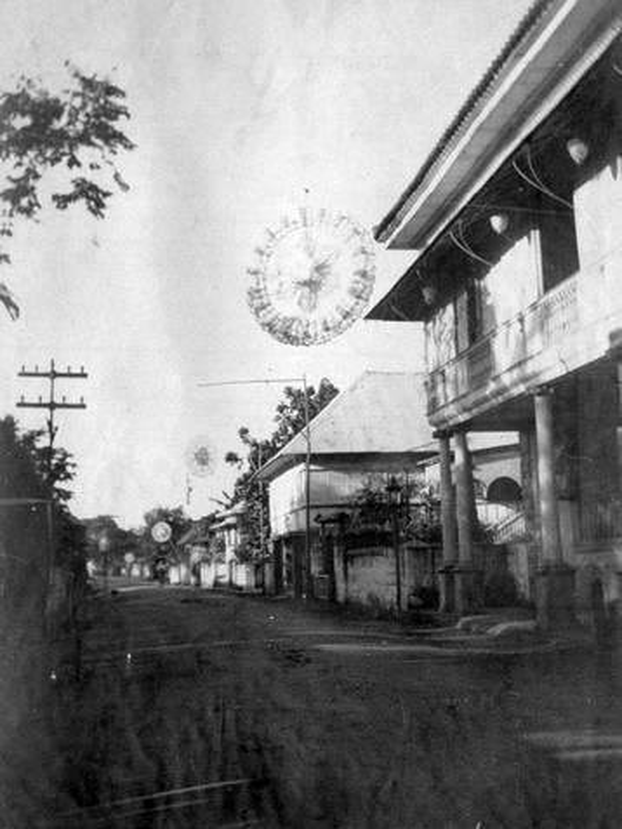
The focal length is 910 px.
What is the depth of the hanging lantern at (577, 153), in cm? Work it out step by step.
Edge pixels: (577, 137), (577, 166)
True size ~ 33.3 cm
Apparent size = 166 - 137 = 29 px
Distance from the camera = focal length * true size / apparent size = 910 * 33.3 / 29 = 1044.9 cm
